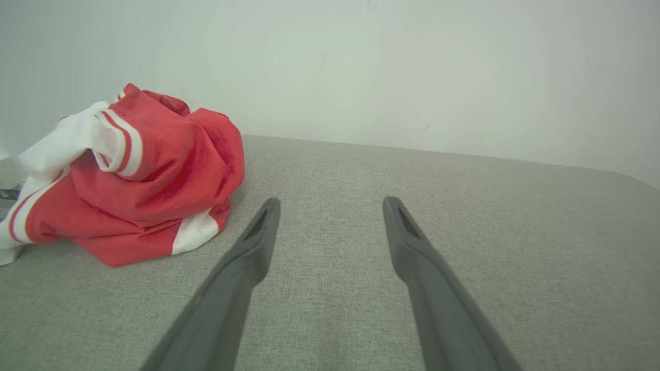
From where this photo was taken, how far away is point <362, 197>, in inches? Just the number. 11.7
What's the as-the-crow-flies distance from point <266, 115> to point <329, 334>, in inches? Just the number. 21.4
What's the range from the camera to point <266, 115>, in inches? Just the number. 24.3
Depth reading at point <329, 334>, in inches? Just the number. 6.8
